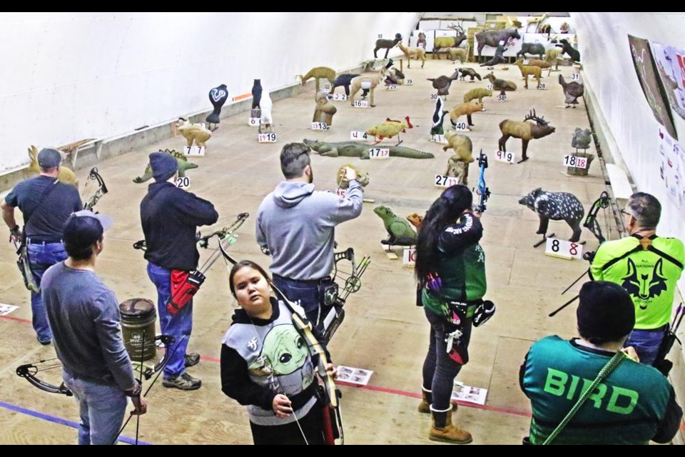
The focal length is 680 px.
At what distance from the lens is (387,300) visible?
23.5ft

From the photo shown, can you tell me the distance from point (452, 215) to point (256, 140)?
12.0 m

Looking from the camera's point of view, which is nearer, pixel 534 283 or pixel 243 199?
pixel 534 283

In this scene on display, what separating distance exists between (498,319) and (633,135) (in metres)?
5.36

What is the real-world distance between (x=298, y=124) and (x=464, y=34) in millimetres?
22436

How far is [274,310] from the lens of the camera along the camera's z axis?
3.17 m

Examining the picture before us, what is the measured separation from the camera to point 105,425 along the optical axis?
3572 millimetres

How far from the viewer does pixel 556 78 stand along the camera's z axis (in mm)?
28625

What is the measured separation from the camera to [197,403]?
5.10 meters

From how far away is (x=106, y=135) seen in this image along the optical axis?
14.1m

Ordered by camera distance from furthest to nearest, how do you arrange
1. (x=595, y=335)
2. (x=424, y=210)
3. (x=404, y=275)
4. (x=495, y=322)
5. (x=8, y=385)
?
(x=424, y=210), (x=404, y=275), (x=495, y=322), (x=8, y=385), (x=595, y=335)

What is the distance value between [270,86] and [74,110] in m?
10.4

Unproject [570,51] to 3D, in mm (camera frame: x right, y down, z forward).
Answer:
(9391, -7304, 27906)

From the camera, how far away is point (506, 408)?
16.7ft

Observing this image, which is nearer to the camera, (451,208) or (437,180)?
(451,208)

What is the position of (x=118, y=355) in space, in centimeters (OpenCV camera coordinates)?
(-114, 64, 344)

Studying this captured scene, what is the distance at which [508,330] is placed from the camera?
21.1 ft

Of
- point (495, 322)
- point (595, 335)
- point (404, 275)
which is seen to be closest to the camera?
point (595, 335)

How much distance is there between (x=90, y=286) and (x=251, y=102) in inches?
694

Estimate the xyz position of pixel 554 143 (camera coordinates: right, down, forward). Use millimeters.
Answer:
(4728, -1890, 15141)

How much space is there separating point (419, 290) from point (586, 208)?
261 inches

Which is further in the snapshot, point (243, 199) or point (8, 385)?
point (243, 199)

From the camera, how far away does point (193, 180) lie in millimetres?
11938
